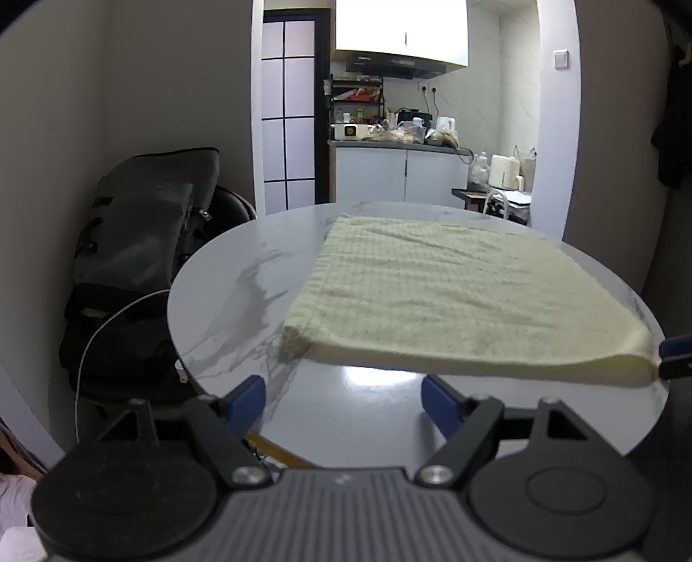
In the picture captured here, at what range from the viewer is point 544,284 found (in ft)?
0.960

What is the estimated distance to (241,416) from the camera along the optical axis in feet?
0.365

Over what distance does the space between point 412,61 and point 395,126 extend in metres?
0.529

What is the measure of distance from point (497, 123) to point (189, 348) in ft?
9.976

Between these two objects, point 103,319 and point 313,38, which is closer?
point 103,319

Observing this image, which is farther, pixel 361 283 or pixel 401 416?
pixel 361 283

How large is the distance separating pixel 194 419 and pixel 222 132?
888 millimetres

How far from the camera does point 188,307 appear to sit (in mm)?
243

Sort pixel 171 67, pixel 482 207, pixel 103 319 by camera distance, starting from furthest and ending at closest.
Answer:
pixel 482 207 → pixel 171 67 → pixel 103 319

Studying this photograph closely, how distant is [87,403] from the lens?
0.534 metres

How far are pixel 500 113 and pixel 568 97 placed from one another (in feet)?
5.779

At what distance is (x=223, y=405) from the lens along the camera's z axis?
102 millimetres

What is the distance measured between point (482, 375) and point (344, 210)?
41.2 cm

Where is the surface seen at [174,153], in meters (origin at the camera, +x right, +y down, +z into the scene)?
(-0.433, -0.393, 0.675)

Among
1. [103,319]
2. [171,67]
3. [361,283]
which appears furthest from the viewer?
[171,67]

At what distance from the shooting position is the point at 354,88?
2030 millimetres

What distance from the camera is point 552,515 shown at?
4.0 cm

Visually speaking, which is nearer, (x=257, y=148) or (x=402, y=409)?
(x=402, y=409)

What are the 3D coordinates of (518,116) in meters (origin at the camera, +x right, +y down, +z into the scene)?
(1.462, -1.577, 2.016)

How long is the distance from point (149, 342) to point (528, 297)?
0.613m

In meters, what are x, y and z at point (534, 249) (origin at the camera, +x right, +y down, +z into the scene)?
(0.274, -0.081, 0.393)

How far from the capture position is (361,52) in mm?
1649

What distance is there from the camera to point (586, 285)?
0.978ft
